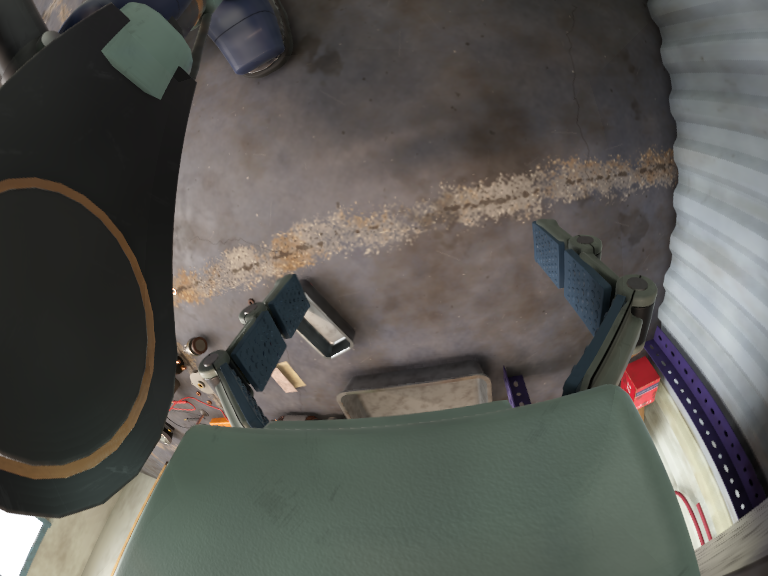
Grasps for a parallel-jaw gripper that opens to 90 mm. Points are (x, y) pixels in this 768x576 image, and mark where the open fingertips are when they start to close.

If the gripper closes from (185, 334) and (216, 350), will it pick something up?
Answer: Yes

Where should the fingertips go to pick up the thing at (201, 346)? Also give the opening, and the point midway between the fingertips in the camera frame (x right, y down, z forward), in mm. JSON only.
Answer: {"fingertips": [[192, 331], [209, 351]], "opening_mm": 56, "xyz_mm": [-383, 113, 550]}

